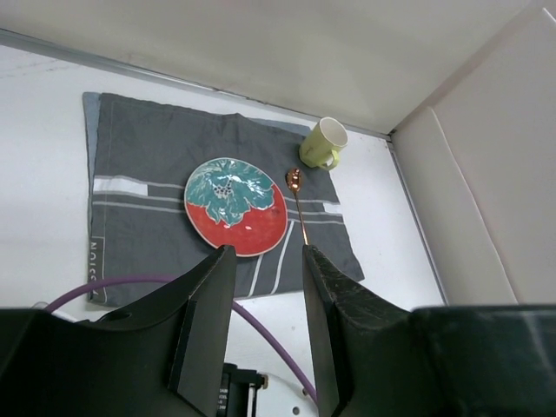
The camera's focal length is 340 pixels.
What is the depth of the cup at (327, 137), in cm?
81.1
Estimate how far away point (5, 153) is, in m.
0.526
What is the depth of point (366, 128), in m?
1.079
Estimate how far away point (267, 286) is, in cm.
64.4
